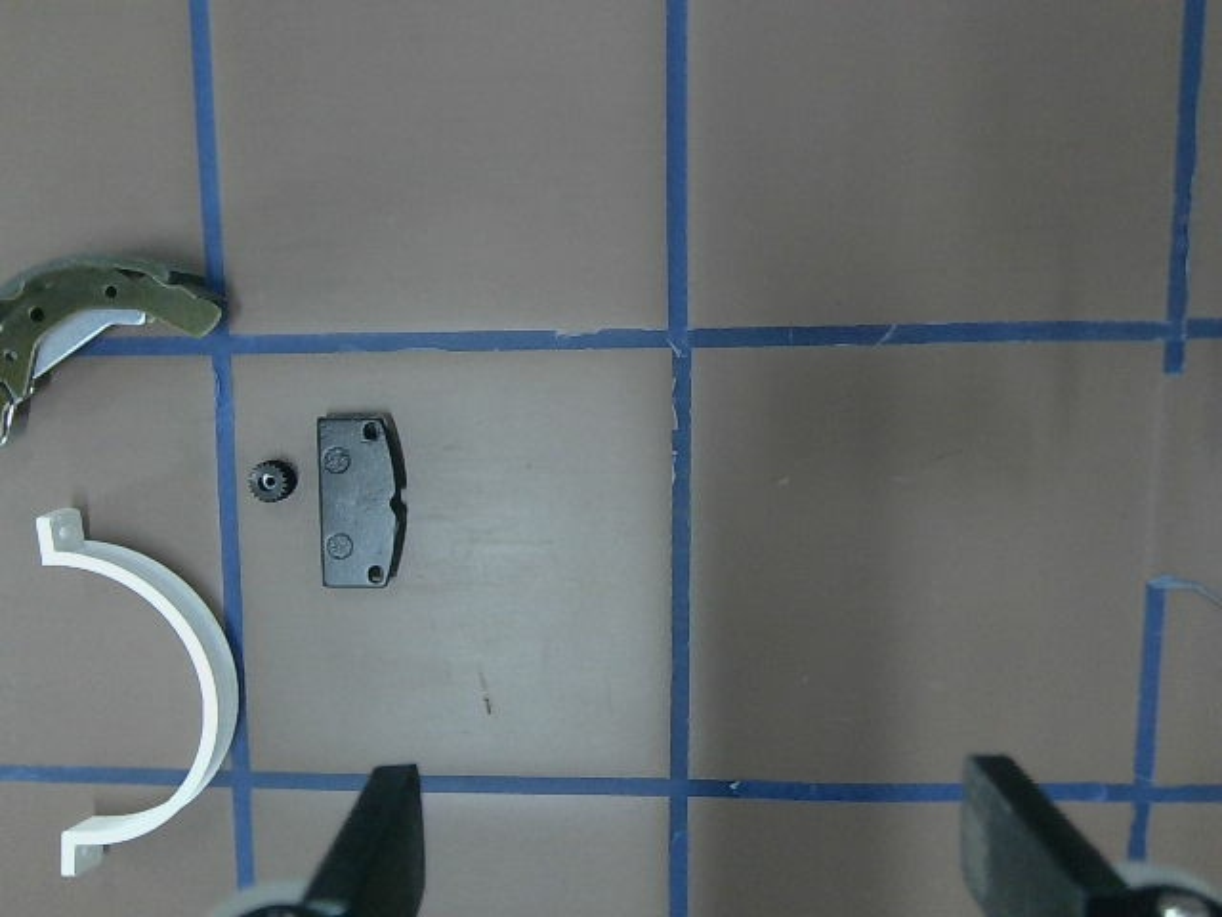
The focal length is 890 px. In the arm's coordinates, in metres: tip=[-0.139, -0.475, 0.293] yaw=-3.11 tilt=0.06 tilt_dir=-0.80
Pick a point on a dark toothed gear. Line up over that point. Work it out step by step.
Dark toothed gear: at (273, 478)
Where the gripper would land: (669, 532)
Offset right in the picture ≈ -0.206 m
Offset up in the picture ≈ 0.032 m
Picture right, in the arm's axes = (cos(yaw), sin(yaw)) = (cos(-3.11), sin(-3.11)) = (-1.000, -0.032)
Picture up, in the arm's axes = (-sin(yaw), cos(yaw)) = (0.032, -1.000)
Move = offset right · picture right + offset up · picture up = -0.206 · (-1.000, -0.032) + 0.032 · (0.032, -1.000) = (0.207, -0.025) m
Goal = tip + move = (-0.139, -0.475) + (0.207, -0.025) = (0.068, -0.500) m
Distance to move = √(0.207² + (-0.025)²) = 0.209 m
Lined up before the move (within 0.02 m)? 0.209 ≥ 0.02, so no
